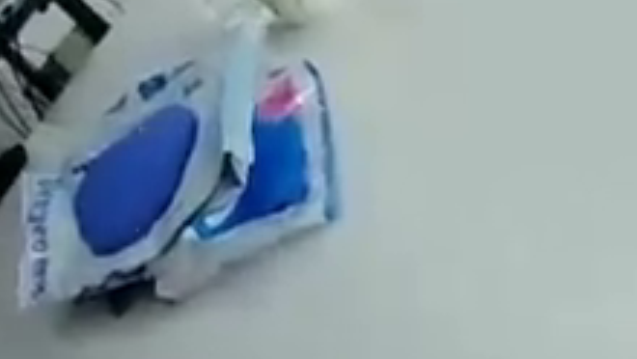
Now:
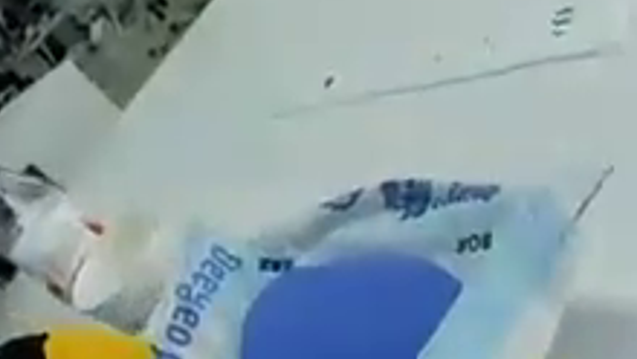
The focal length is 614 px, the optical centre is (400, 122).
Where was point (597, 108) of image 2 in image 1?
out of view
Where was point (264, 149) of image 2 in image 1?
out of view
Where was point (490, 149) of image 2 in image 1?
out of view
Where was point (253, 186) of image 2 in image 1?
out of view
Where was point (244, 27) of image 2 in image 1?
out of view
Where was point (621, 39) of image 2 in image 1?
out of view
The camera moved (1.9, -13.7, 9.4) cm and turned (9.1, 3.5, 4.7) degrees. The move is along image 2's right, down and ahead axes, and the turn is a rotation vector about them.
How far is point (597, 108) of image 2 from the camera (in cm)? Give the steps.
Same point in image 1: out of view, so can't triangulate
Depth: about 28.2 cm
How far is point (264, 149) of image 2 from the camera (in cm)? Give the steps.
Same point in image 1: out of view, so can't triangulate
Depth: about 46.5 cm
